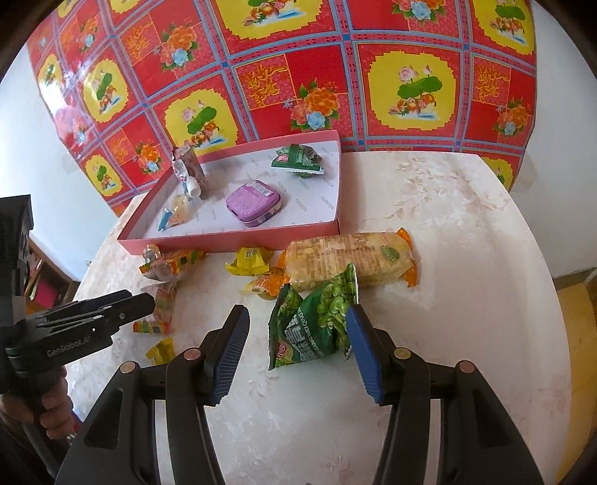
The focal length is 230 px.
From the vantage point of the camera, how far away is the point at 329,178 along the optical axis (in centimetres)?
24.8

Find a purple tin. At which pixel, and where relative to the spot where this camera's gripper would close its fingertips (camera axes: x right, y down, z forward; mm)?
(254, 203), offset (-45, -82, 91)

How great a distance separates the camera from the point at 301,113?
0.26 metres

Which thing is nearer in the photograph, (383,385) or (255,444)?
(383,385)

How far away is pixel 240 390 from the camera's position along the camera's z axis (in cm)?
13.2

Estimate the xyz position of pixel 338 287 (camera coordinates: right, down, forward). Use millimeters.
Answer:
(23, 21, 128)

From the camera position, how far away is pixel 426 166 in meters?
0.23

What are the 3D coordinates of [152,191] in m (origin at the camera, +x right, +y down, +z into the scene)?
(-0.228, -0.092, 0.296)

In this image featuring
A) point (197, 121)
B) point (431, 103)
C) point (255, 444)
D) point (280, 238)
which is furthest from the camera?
point (197, 121)

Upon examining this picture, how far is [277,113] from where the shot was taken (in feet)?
0.85

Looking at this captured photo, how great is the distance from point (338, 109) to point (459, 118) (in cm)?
16.5

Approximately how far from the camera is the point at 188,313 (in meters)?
0.18

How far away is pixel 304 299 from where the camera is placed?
0.13 m

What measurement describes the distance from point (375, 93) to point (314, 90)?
0.07 meters

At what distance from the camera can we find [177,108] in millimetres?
250

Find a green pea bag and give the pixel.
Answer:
(317,325)

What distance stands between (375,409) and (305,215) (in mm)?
176

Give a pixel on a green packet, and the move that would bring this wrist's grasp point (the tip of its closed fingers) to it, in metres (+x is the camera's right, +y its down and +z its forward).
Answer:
(299, 159), offset (-0.001, -0.133, 0.100)

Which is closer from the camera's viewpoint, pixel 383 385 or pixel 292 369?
pixel 383 385

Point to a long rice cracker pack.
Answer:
[353, 258]

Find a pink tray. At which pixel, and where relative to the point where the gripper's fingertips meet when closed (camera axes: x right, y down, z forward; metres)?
(231, 239), offset (-0.059, -0.046, 0.062)

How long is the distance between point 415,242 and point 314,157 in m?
0.16
